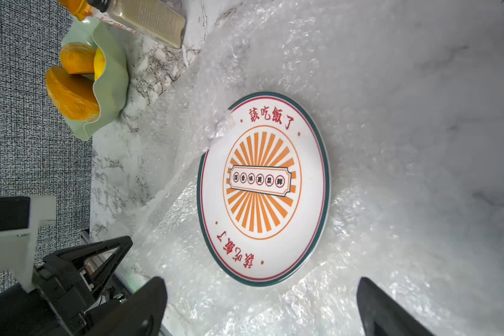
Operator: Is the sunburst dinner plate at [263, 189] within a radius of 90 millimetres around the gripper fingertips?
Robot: nope
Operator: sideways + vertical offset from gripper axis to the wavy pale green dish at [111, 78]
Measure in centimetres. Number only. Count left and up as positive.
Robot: [+26.7, +7.3]
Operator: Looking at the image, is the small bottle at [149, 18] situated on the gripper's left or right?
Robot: left
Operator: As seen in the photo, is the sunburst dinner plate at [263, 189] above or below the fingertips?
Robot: above
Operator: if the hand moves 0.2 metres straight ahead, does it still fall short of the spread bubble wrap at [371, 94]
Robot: nope
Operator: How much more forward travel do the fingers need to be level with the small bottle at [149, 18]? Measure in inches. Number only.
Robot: 10.2
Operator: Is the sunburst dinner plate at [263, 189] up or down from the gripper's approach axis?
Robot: down
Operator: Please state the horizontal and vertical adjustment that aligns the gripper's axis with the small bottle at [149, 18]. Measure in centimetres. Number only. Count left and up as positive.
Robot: [+15.1, +14.3]
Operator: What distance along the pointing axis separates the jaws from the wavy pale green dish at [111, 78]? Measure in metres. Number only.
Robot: 0.325
